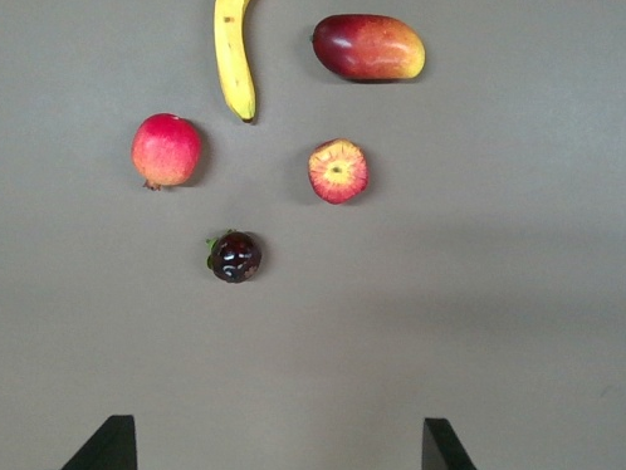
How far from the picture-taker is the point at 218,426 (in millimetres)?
644

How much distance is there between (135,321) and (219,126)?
0.892 feet

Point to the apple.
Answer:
(338, 172)

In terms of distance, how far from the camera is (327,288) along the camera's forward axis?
60.9 cm

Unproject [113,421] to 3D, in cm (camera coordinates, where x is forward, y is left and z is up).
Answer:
(15.1, 6.3, -5.9)

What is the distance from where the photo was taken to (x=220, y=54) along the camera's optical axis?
0.535 metres

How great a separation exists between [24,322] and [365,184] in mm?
478

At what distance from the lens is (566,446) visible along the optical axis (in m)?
0.630

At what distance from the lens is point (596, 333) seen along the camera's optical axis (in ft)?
1.986

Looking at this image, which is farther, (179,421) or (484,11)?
(179,421)

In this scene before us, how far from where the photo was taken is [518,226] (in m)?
0.589

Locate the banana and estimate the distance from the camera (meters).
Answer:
(233,34), 0.533 meters

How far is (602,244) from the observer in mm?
588

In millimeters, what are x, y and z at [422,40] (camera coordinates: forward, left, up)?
(561, -124, 219)

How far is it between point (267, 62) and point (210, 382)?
0.408 meters

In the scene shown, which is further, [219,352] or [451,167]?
[219,352]

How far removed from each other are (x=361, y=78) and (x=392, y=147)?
0.089 metres

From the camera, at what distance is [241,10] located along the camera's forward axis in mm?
537
